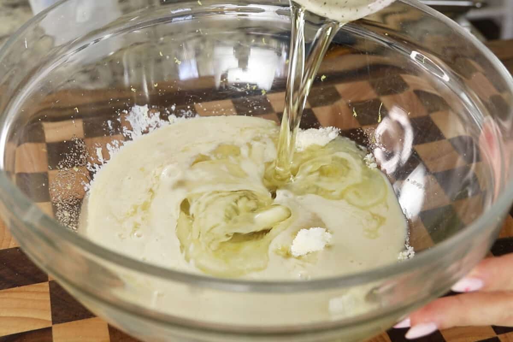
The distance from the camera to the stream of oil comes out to 18.6 inches.
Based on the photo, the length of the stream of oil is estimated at 3.6 inches.
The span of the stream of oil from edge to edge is 0.5 inches.
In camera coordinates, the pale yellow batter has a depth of 18.0 inches.
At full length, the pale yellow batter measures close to 6.5 inches.
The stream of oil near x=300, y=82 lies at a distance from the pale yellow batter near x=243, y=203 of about 2.9 inches.
